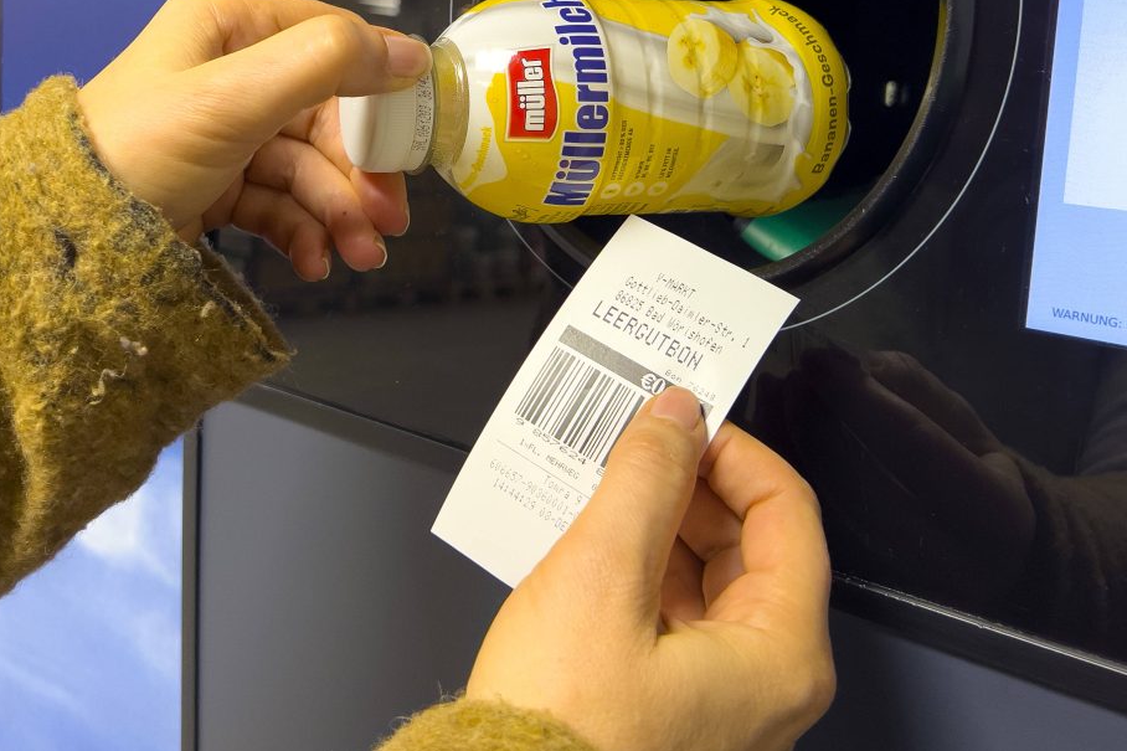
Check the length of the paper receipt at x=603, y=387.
About 12.0 centimeters.
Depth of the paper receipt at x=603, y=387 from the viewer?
About 41.9 centimeters.
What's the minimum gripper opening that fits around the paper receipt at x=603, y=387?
About 6.0 centimeters.
